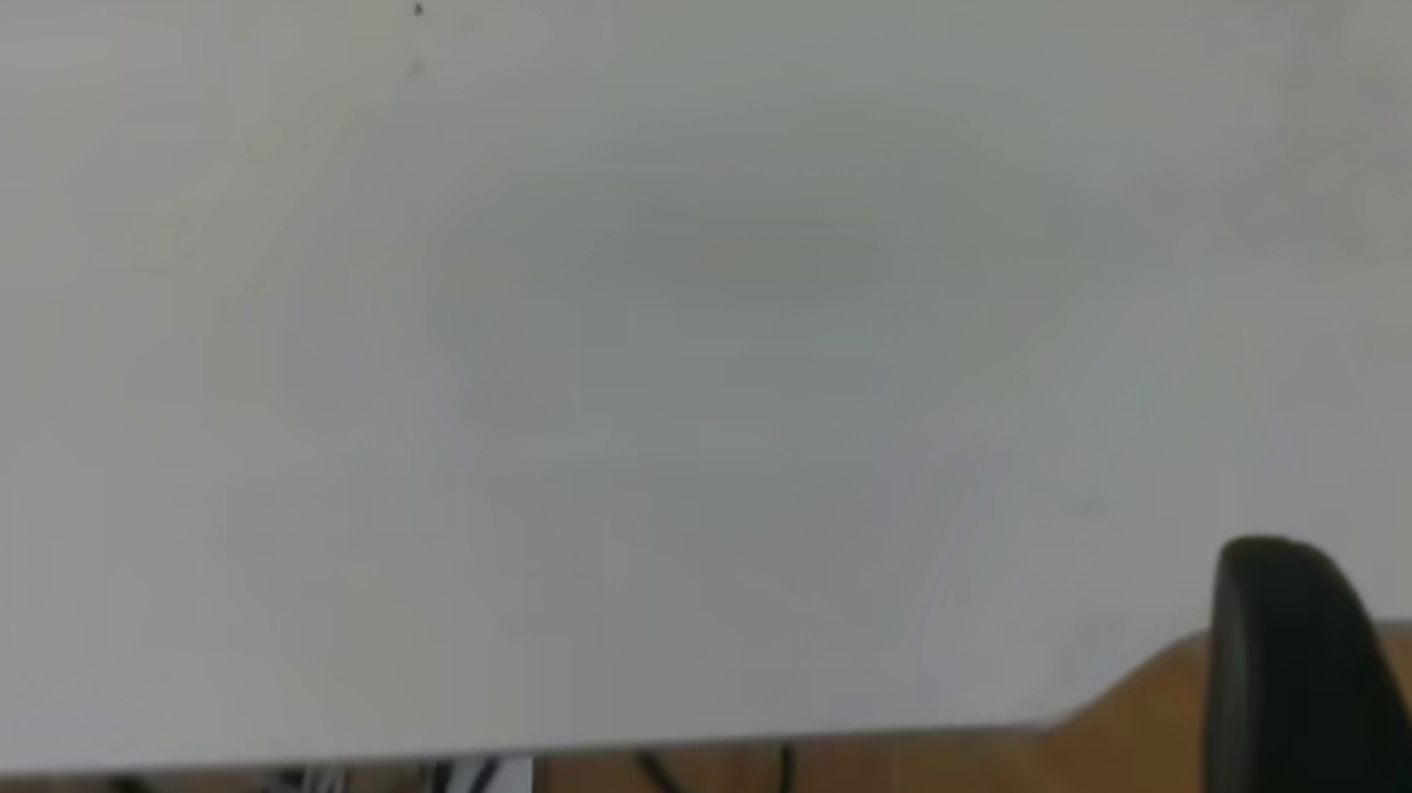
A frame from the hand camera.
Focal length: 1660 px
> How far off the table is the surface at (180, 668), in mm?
0 mm
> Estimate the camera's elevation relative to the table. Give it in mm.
470 mm
